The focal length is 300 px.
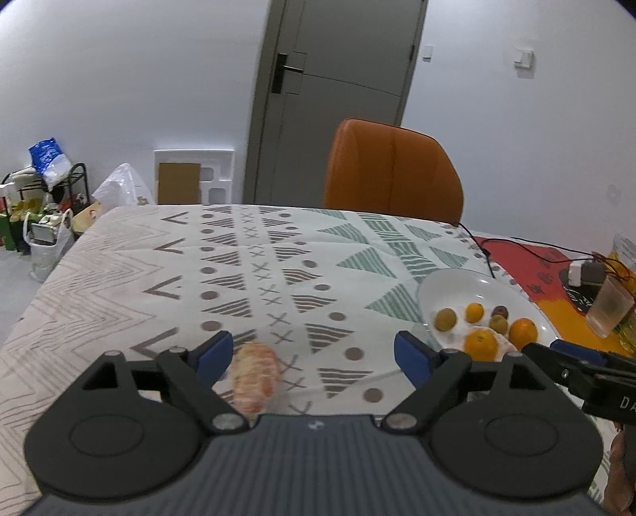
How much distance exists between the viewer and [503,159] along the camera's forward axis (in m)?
0.94

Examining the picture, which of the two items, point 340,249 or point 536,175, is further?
point 536,175

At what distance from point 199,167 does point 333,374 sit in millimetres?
1512

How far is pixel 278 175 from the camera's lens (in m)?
1.64

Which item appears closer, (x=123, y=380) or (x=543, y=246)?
(x=123, y=380)

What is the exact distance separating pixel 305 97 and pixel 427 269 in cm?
138.3

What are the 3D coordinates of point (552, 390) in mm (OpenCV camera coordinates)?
(71, 38, 61)

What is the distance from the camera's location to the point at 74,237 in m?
1.18

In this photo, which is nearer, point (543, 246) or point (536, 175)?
point (543, 246)

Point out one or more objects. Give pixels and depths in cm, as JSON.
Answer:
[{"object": "counter", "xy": [119, 278], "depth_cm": 28.1}]

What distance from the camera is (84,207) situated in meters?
1.32

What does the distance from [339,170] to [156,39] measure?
1.34 meters

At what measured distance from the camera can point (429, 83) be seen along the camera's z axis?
1.32m

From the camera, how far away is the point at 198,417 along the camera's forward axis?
0.06 meters

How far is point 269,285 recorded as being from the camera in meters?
0.32

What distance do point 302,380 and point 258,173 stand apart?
1.54 m

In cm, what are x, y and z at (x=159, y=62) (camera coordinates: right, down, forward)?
(-81.3, -105.5, 110.7)

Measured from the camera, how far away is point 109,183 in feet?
3.95
